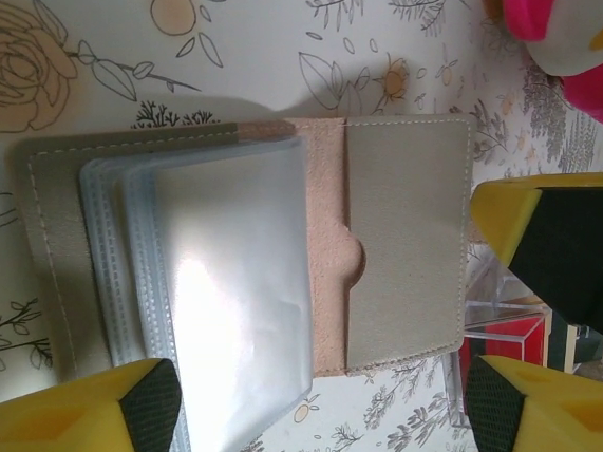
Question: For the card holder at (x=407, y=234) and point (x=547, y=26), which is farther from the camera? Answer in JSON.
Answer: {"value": "point (x=547, y=26)"}

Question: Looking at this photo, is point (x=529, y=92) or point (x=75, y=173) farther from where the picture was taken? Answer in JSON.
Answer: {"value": "point (x=529, y=92)"}

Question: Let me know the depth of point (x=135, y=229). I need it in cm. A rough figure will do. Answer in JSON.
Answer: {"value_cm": 9}

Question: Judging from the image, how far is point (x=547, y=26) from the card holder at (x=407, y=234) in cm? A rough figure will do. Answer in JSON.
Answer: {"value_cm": 15}

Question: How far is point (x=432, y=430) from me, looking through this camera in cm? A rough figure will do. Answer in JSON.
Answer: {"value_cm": 29}

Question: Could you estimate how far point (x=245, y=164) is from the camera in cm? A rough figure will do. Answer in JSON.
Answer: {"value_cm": 11}

